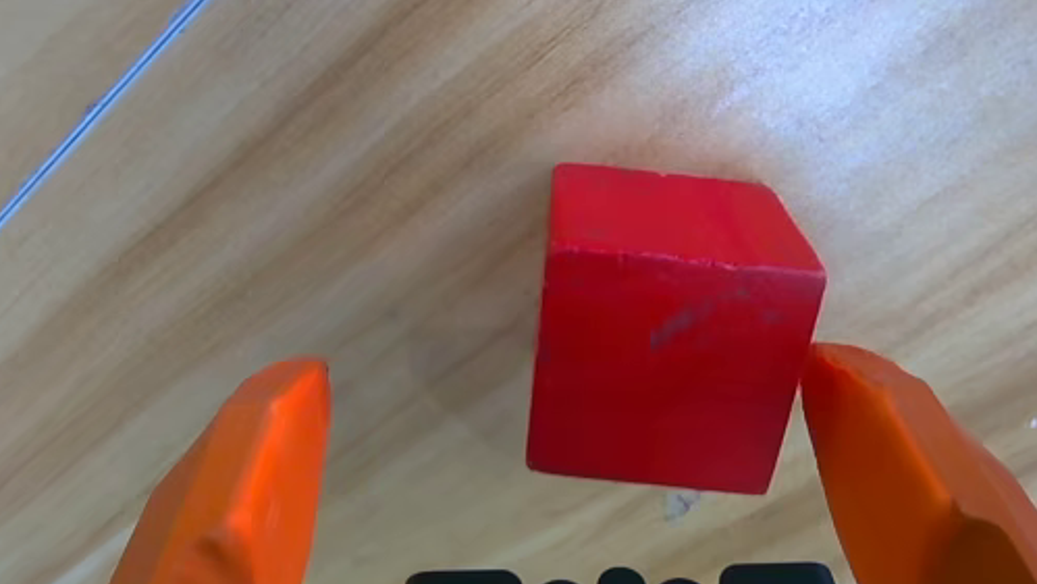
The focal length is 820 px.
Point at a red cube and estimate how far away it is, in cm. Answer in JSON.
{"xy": [680, 298], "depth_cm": 11.6}
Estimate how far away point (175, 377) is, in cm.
17.6
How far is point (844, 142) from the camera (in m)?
0.14
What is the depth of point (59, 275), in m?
0.17
